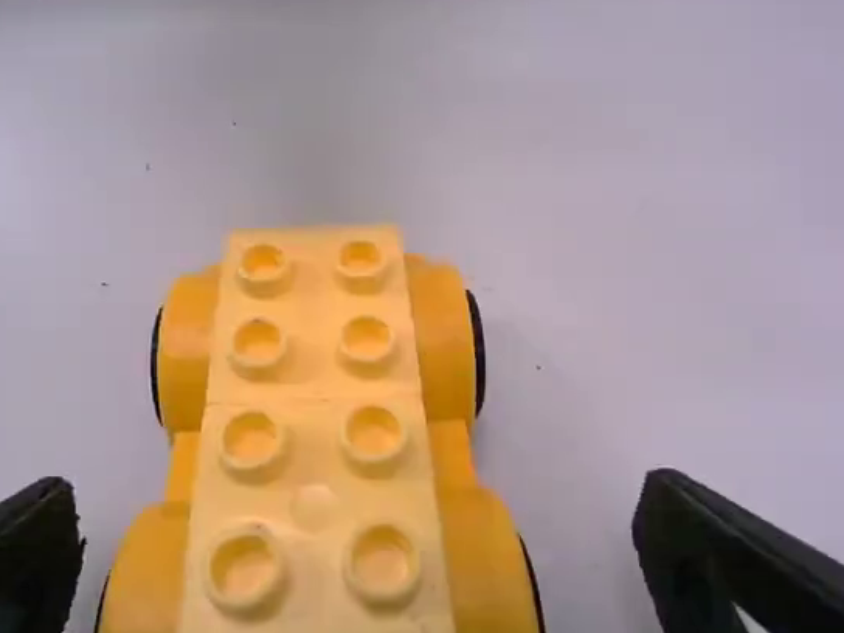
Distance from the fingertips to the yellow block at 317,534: 2.1 centimeters.
